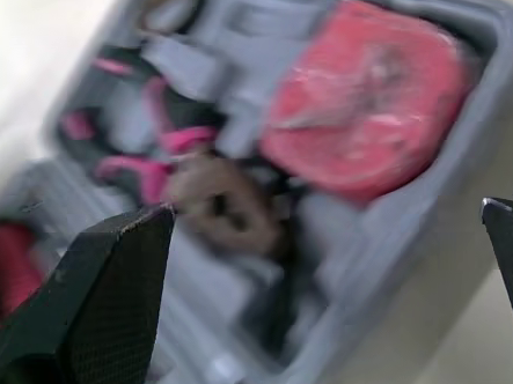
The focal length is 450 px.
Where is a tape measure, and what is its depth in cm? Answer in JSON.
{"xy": [364, 112], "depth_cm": 12.8}
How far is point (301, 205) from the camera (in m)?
0.14
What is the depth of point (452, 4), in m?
0.13
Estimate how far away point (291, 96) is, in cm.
14.8
